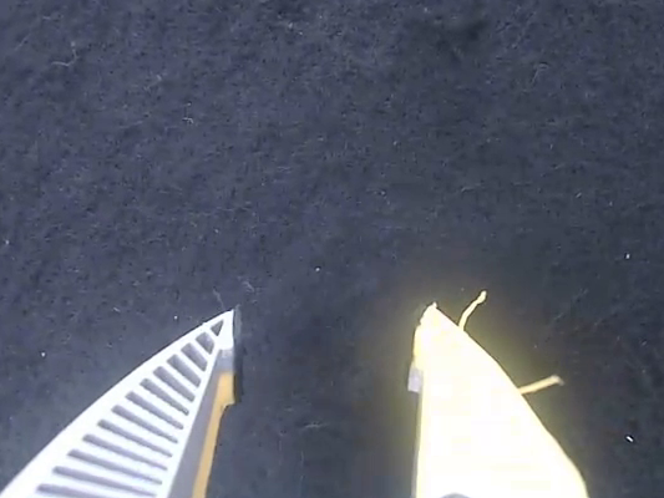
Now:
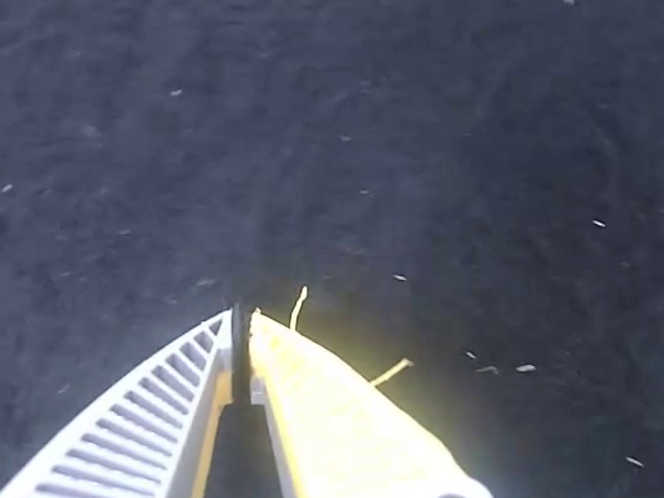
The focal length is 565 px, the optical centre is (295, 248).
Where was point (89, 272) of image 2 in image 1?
hidden
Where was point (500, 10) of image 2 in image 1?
[574, 254]
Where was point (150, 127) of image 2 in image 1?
[290, 292]
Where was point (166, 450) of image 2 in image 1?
on the gripper
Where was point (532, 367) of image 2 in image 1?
out of view
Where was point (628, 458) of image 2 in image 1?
out of view
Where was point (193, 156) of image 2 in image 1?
[319, 321]
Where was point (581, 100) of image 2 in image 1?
[630, 337]
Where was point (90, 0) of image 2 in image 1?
[266, 189]
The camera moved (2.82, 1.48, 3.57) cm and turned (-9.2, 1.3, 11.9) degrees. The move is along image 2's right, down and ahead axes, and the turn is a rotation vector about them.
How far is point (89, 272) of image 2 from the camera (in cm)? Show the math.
In image 1: hidden, so can't triangulate
Depth: about 12.8 cm
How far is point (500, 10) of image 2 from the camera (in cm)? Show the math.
In image 1: (574, 254)
Lens distortion: small
Corrected for the turn = (574, 254) rotated by (9.2, -1.3, -11.9) degrees = (549, 106)
Parallax in y = 106 - 10 = 96 px
Pixels from centre = 106 - 248 = -142 px
Depth = (focal length * move down - pixels from centre * move ahead) / parallax = (565 * 1.48 - (-142) * 3.57) / 96 = (836.2 - (-506.94)) / 96 = 1343.14 / 96 = 14.0 cm
